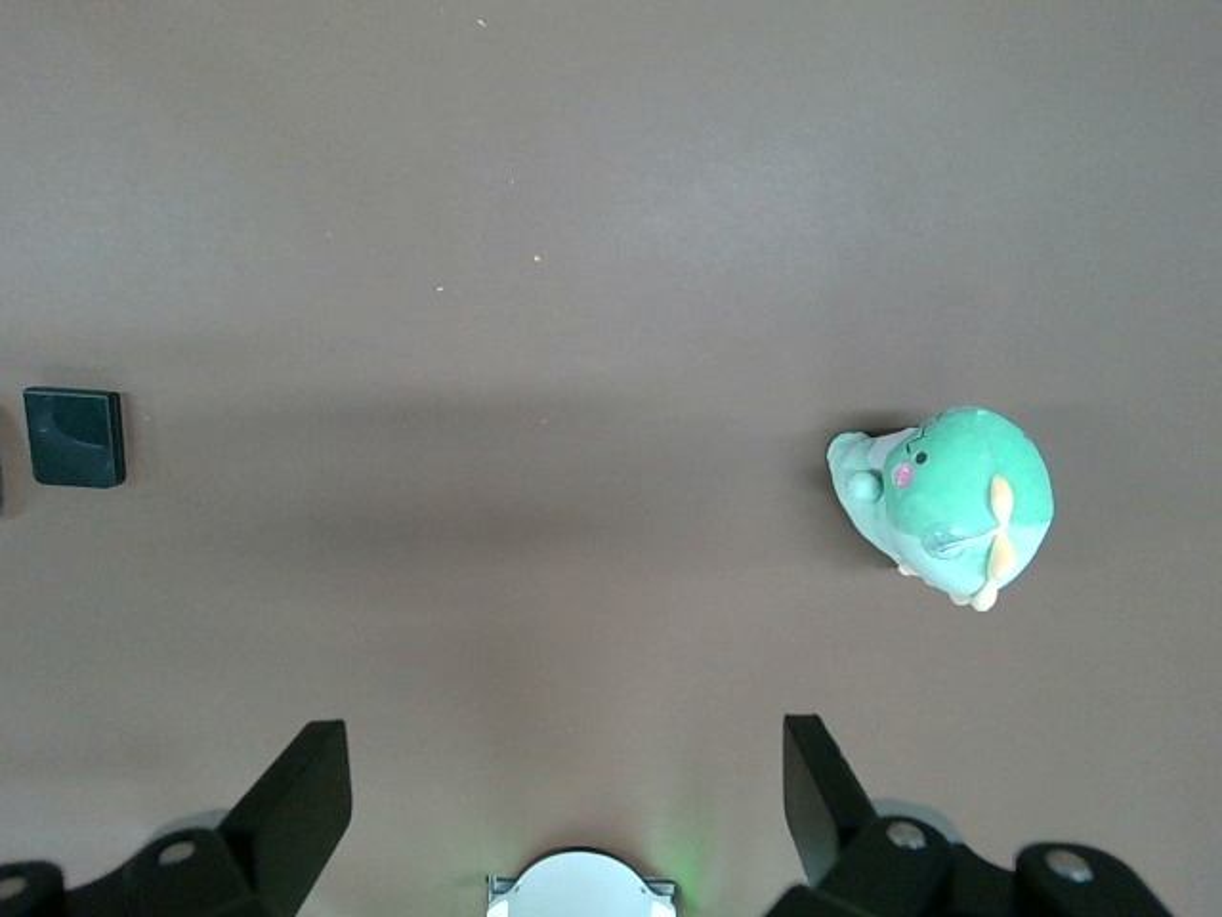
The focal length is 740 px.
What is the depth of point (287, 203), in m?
0.595
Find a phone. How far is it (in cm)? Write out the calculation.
Pixel: (75, 438)
Edge pixels: (74, 390), (74, 486)
Size in the image = 486 - 390 = 96 px
Real size ≈ 8.4 cm
Depth = focal length × real size / size in the image = 740 × 8.4 / 96 = 64.8 cm
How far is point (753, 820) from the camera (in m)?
0.715
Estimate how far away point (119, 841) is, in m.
0.739
